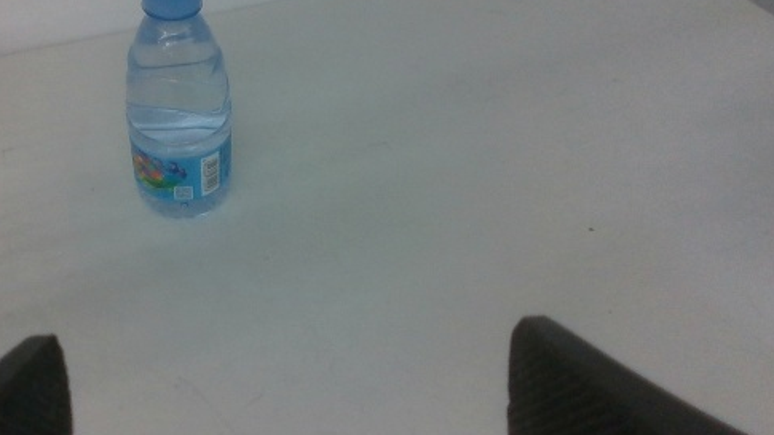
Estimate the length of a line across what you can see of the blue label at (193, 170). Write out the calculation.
Physical size ≈ 6.1 cm
Opposite edges: (134, 174), (228, 169)
Apparent size = sqrt((228 - 134)^2 + (174 - 169)^2) = 94 px
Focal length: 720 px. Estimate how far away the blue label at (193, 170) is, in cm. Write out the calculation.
Depth = focal length * physical size / apparent size = 720 * 6.1 / 94 = 46.7 cm
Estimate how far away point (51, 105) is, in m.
0.575
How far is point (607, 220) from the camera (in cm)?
50.5
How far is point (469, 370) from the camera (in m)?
0.416
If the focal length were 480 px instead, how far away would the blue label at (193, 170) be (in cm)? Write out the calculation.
Depth = focal length * physical size / apparent size = 480 * 6.1 / 94 = 31.1 cm
